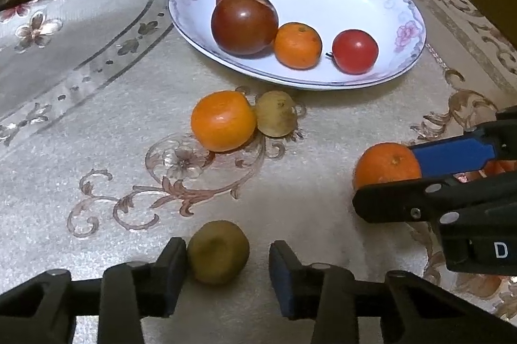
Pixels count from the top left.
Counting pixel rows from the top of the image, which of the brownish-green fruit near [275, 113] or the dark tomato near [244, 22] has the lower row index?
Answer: the dark tomato
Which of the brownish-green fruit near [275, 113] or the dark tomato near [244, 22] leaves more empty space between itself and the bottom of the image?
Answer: the dark tomato
